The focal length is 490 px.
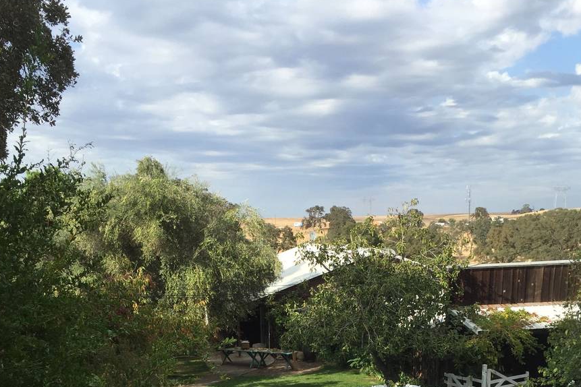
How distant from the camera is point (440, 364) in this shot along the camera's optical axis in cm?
1523

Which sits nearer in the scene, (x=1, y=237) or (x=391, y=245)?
(x=1, y=237)

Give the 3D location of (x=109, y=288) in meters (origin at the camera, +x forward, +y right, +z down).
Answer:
(6.68, -2.50, 1.31)

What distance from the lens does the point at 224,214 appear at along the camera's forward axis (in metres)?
18.0

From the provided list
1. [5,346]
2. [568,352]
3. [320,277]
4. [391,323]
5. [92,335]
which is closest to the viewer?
[5,346]

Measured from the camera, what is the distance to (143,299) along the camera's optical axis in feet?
35.6

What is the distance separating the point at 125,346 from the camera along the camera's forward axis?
29.0ft

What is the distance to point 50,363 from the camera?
347cm

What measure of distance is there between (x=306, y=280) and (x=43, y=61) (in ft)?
41.5

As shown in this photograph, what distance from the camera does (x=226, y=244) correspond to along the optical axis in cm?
1692

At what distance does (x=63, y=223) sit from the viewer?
408 cm

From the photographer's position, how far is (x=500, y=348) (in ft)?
47.1

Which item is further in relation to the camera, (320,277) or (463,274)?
(320,277)

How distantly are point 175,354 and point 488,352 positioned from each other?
29.2ft

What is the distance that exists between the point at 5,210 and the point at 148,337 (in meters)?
7.41

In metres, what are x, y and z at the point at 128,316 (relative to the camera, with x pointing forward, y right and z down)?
(10.23, -3.43, 2.61)

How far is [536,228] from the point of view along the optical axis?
42076 mm

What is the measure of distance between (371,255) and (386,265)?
50 centimetres

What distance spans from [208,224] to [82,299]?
41.3 feet

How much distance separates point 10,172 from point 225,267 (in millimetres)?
13227

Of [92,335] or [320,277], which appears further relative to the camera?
[320,277]

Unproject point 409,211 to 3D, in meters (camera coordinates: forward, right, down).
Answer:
(13.58, 3.31, 0.50)

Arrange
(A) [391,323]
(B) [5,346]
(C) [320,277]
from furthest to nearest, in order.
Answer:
1. (C) [320,277]
2. (A) [391,323]
3. (B) [5,346]
